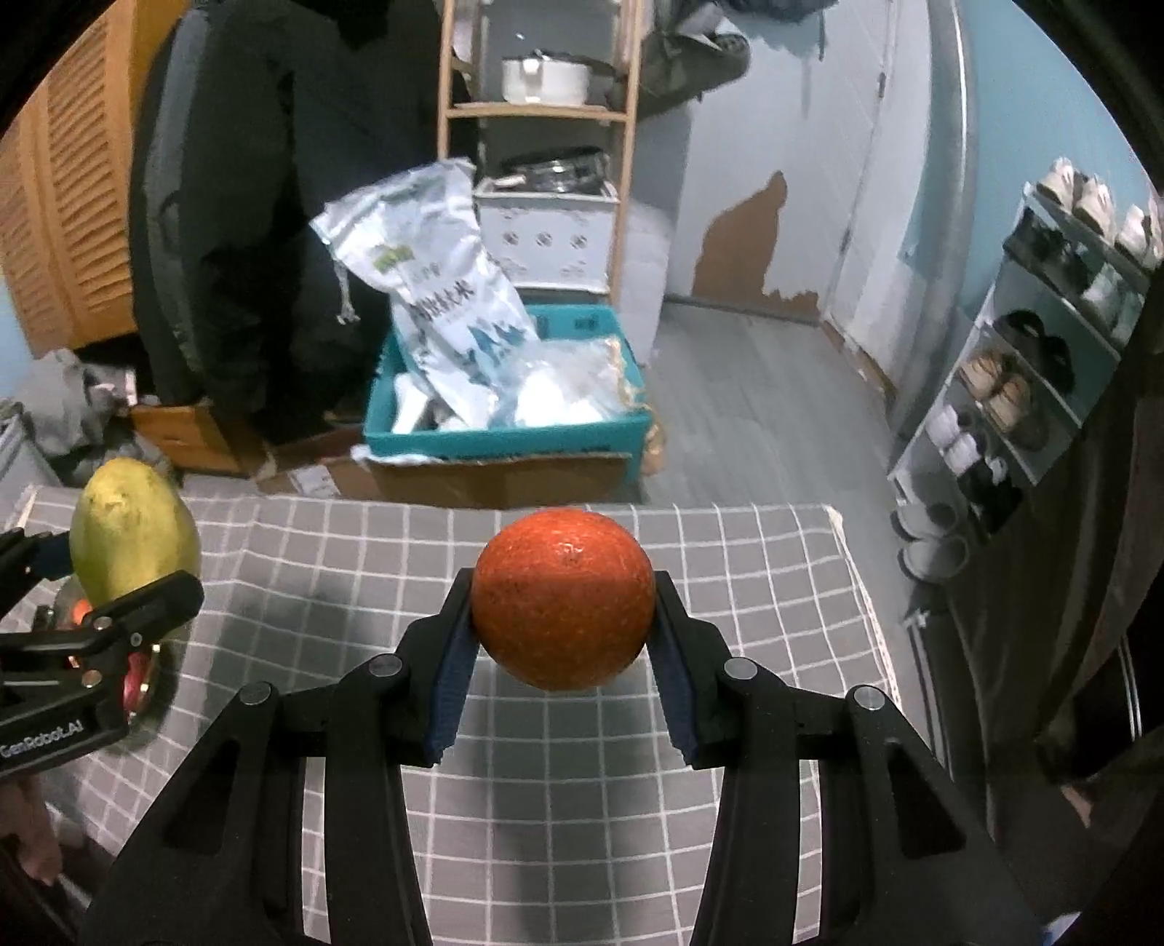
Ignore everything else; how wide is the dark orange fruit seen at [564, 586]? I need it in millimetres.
41 millimetres wide.
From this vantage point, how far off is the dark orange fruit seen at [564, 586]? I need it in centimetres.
Roughly 9.0 centimetres.
